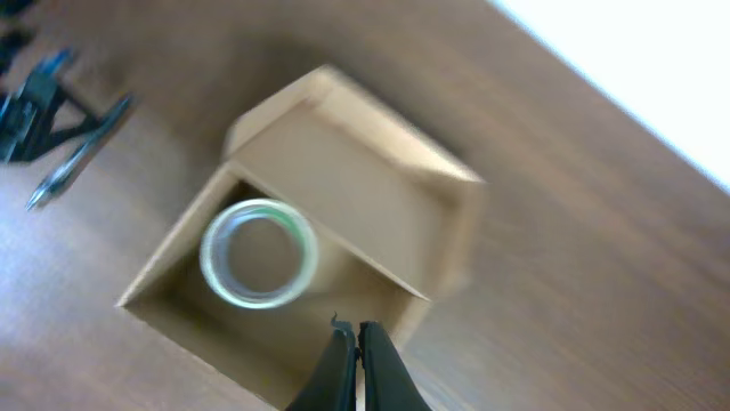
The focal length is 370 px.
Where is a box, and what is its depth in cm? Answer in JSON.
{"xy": [325, 153], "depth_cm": 34.6}
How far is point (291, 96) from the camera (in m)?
0.343
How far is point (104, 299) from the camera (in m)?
0.358
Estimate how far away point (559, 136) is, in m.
0.430
